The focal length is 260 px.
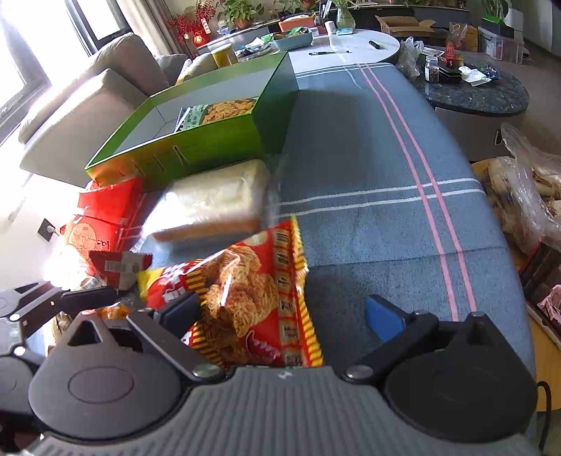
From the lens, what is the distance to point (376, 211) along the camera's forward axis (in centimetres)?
18.9

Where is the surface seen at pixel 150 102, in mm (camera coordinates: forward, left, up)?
(395, 246, 242)

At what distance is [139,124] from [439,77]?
0.840m

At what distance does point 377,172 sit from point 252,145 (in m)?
0.113

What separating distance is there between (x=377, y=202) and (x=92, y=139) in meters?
0.756

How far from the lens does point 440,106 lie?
0.566m

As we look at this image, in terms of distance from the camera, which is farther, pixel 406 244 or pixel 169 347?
pixel 406 244

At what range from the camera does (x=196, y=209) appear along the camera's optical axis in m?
0.212

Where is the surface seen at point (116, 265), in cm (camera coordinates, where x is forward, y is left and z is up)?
(19.4, 14.6, -2.8)

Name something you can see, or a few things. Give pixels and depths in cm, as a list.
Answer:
- table (368,147): 23.3 cm

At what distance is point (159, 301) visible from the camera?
138 mm

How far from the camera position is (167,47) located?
66.88 inches

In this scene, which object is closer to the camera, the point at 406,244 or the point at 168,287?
the point at 168,287

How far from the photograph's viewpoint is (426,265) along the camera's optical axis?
15.2 cm

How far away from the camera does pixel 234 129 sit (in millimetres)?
212

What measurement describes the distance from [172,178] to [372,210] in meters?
0.219

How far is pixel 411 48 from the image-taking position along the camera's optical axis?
687mm

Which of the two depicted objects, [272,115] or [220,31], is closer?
[272,115]
